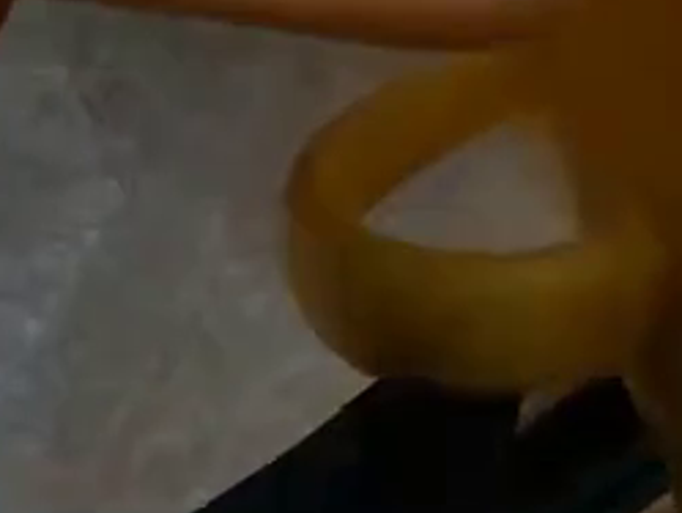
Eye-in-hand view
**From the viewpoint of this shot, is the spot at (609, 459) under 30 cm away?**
Yes

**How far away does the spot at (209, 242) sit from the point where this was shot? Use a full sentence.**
The picture puts the spot at (209, 242) at a depth of 14.9 cm.

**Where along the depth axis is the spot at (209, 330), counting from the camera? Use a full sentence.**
In this image, the depth of the spot at (209, 330) is roughly 15.8 cm.

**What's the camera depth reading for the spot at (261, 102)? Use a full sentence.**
Relative to the camera, the spot at (261, 102) sits at a depth of 14.0 cm.

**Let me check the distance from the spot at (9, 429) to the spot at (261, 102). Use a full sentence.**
The Euclidean distance from the spot at (9, 429) to the spot at (261, 102) measures 6.8 cm.

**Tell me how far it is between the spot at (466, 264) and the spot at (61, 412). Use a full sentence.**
The direct distance between the spot at (466, 264) and the spot at (61, 412) works out to 10.0 cm.

